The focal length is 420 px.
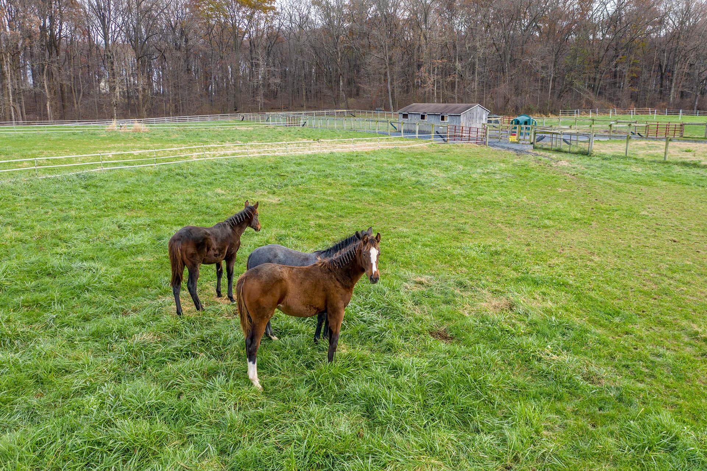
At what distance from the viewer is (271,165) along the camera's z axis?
18.1m

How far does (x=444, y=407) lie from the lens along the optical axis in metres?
4.42

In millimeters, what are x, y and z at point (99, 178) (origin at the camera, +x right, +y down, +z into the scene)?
(-8848, -1994, 14711)

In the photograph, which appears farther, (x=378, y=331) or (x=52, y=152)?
(x=52, y=152)

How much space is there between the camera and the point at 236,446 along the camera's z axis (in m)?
3.86

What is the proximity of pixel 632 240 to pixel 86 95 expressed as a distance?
65.5m

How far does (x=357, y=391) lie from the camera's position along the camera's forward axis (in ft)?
14.9

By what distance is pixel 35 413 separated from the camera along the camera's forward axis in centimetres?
411

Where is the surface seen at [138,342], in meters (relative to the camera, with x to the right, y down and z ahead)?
(-2.71, 1.35, 5.32)

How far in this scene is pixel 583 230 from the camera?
11.0m

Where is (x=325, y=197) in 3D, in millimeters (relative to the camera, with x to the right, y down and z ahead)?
(-901, -1255, 13781)

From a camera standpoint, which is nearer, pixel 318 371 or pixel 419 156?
pixel 318 371

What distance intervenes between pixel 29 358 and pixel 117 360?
38.9 inches

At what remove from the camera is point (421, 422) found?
4.20 metres

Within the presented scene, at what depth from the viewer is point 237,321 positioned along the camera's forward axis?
19.8 feet

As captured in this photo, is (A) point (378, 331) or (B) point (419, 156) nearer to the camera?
(A) point (378, 331)

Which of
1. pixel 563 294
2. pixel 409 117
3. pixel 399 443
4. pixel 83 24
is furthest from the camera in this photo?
pixel 83 24

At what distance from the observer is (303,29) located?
6800 centimetres

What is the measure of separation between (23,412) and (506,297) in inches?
261

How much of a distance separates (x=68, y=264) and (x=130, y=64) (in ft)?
188

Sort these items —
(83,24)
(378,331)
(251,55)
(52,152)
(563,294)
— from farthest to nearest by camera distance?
(251,55)
(83,24)
(52,152)
(563,294)
(378,331)

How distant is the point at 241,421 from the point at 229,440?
0.76 feet

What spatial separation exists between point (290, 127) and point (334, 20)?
114ft
